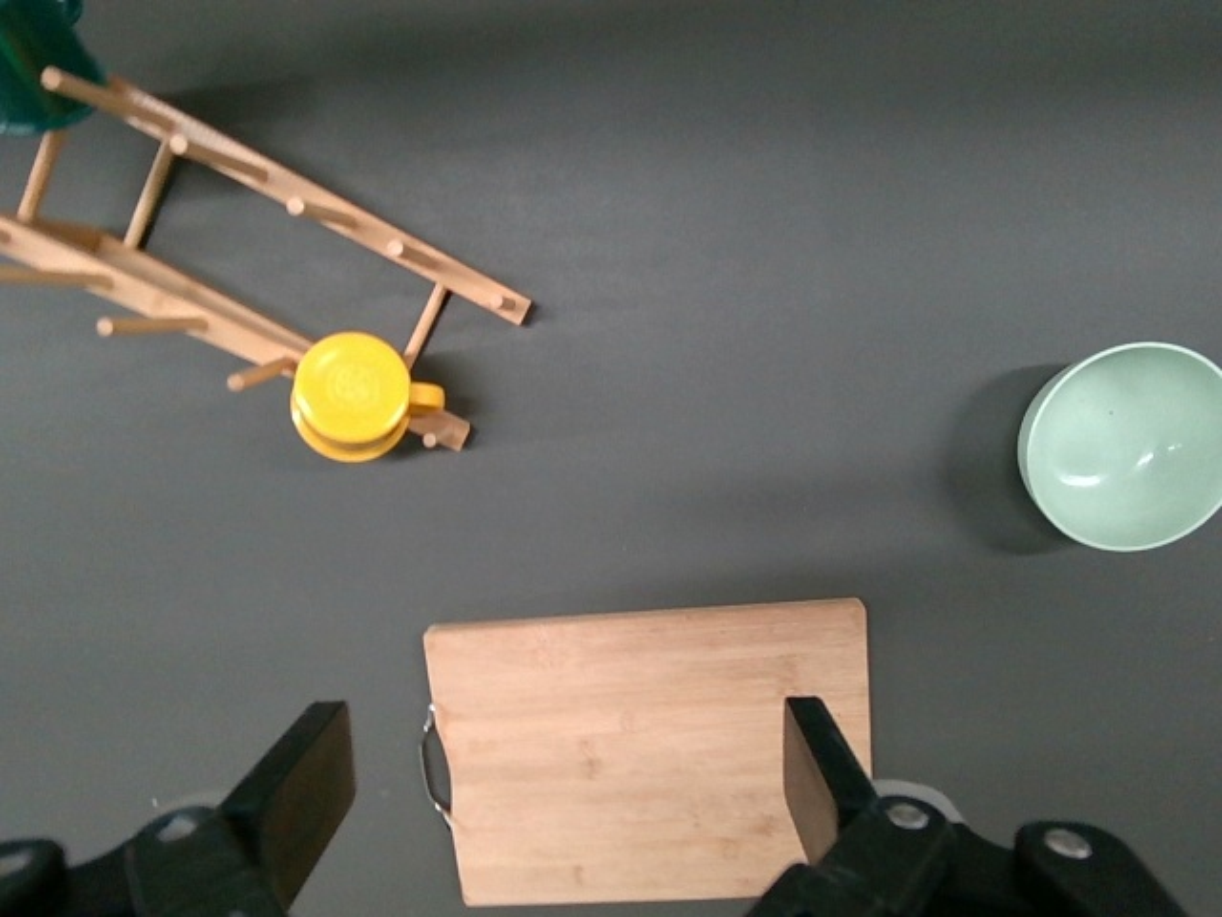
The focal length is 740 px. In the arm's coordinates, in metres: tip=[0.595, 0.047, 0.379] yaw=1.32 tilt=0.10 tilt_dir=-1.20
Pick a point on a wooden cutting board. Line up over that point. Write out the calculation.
Wooden cutting board: pixel (652, 747)
Where the gripper would land: (644, 475)
Error right in the picture ≈ 0.003 m
Error up in the picture ≈ -0.210 m
Picture right, in the arm's axes = (cos(yaw), sin(yaw)) = (cos(1.32), sin(1.32)) = (0.248, 0.969)
Picture up, in the arm's axes = (-sin(yaw), cos(yaw)) = (-0.969, 0.248)
Move = error right × picture right + error up × picture up = 0.003 × (0.248, 0.969) + (-0.210) × (-0.969, 0.248) = (0.204, -0.049) m
Target = tip + move = (0.595, 0.047) + (0.204, -0.049) = (0.799, -0.002) m
Length of the move = √(0.204² + (-0.049)²) = 0.210 m
Lined up before the move (within 0.02 m)? 0.210 ≥ 0.02, so no
